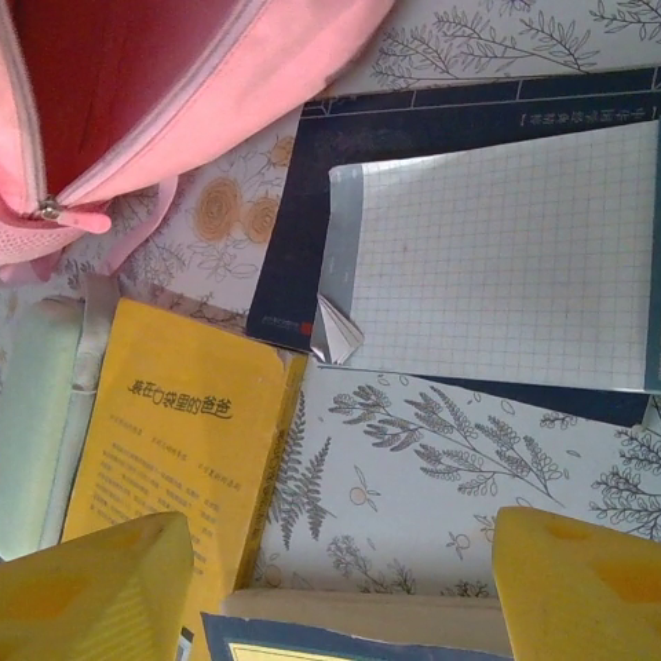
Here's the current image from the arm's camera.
alignment offset from the gripper's centerline to the dark navy cover at 442,116 (cm; count left and up as positive) ... [-4.8, +5.7]
remaining fingertip advance to the dark navy cover at 442,116 (cm) ... 18.6
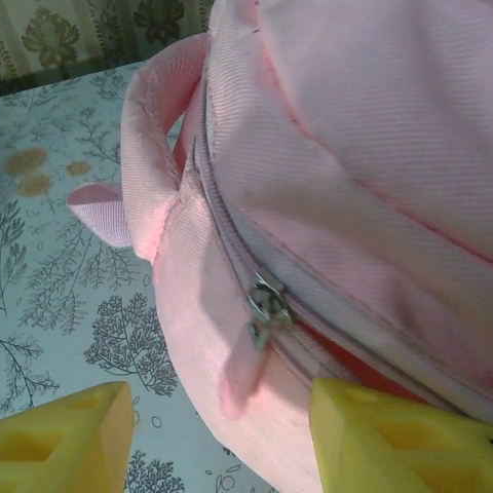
alignment offset from the gripper's centerline to the metal zip slider at 262,304 (cm; use signs: + is left and up) ... [-1.0, +1.9]
remaining fingertip advance to the metal zip slider at 262,304 (cm) ... 1.1
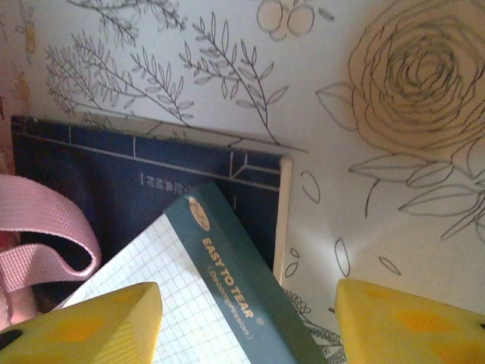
alignment offset from the gripper's centerline to the dark navy cover at 114,171 (cm; positive means left and up) ... [+6.0, +2.0]
remaining fingertip advance to the dark navy cover at 114,171 (cm) ... 5.4
